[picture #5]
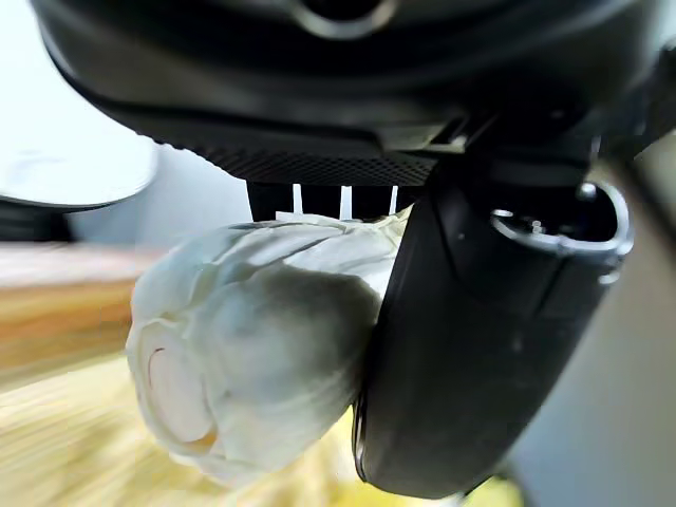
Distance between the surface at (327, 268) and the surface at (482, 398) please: 4.7 cm
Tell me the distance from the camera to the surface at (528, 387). 6.1 cm
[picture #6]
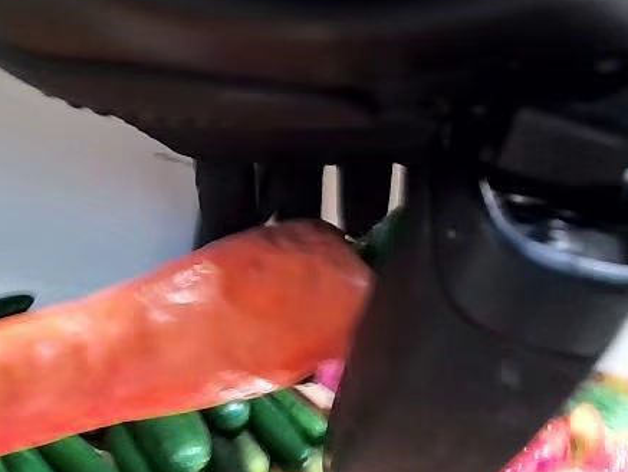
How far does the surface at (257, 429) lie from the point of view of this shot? 39.8 cm
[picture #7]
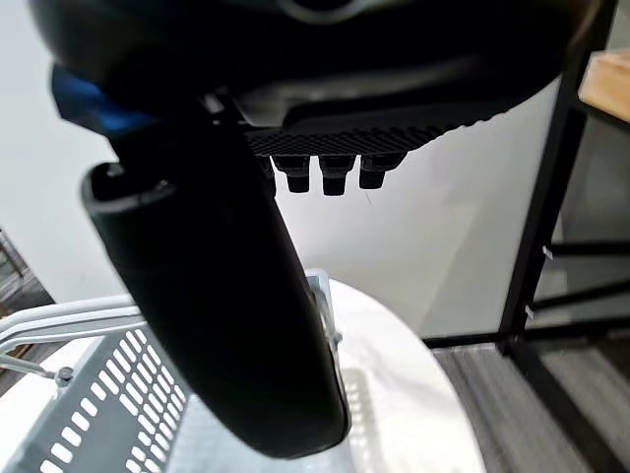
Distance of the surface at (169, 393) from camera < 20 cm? No
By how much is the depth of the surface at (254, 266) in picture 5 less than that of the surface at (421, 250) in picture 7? 64.4 cm
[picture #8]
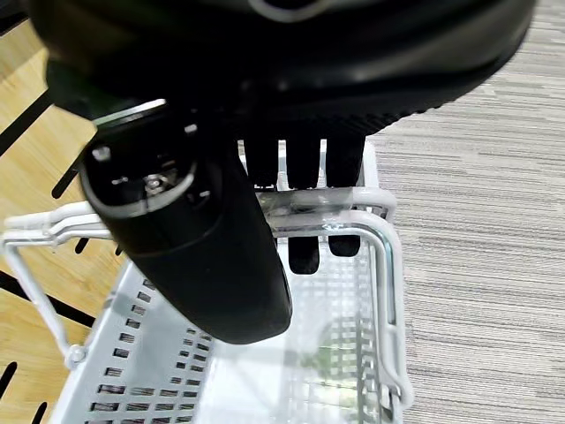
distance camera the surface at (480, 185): 80.5 cm
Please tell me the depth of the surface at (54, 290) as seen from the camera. 39.0 cm
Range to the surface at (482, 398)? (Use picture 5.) 6.5 cm
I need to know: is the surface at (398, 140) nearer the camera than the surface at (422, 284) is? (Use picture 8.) No
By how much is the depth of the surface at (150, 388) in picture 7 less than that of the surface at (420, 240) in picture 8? 34.3 cm
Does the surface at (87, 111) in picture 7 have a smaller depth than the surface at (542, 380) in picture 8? Yes
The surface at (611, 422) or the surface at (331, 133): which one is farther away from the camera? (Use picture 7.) The surface at (611, 422)
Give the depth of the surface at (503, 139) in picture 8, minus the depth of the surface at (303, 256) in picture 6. 82.2 cm
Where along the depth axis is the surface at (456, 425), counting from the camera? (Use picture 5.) 7.0 cm
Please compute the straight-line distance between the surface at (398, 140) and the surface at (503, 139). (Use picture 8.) 35.3 cm
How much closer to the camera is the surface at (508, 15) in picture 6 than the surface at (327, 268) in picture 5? 4.2 cm
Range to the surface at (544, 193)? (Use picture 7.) 61.8 cm
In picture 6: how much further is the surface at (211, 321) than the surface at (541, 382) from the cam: 3.6 cm
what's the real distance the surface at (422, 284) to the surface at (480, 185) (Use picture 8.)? 40.7 cm
